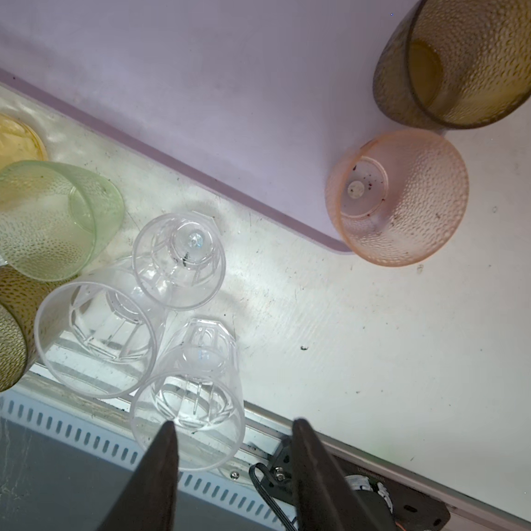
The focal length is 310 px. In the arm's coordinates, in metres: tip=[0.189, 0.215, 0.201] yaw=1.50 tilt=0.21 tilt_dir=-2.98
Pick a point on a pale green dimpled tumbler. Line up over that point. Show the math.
Pale green dimpled tumbler: pixel (63, 232)
Spot straight below the gripper: (246, 262)
Error right in the image ≈ -0.118 m
Error up in the image ≈ 0.037 m
Image right, in the arm's axes = (cos(yaw), sin(yaw)) = (cos(1.50), sin(1.50)) = (0.071, 0.997)
Image up, in the arm's axes = (-sin(yaw), cos(yaw)) = (-0.997, 0.071)
Move = error right × image right + error up × image up = -0.118 × (0.071, 0.997) + 0.037 × (-0.997, 0.071) = (-0.045, -0.115) m
New position = tip + move = (0.189, 0.215) + (-0.045, -0.115) = (0.144, 0.100) m
Distance to move = √((-0.045)² + (-0.115)²) = 0.123 m
Already lined up (within 0.02 m)? 0.123 ≥ 0.02, so no
